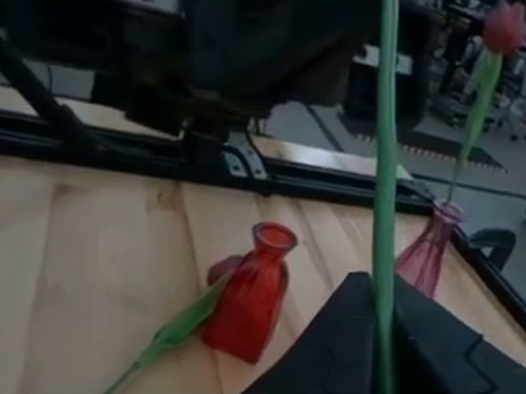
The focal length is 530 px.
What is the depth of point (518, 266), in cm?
267.4
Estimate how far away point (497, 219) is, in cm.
312.9
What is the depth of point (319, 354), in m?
0.069
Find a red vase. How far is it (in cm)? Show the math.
Position in the image: (244, 320)
Endpoints: (226, 352), (288, 231)
Apparent size = √((288 - 226)² + (352 - 231)²) = 136 px
Real size ≈ 11.4 cm
Depth = focal length · real size / apparent size = 530 · 11.4 / 136 = 44.4 cm
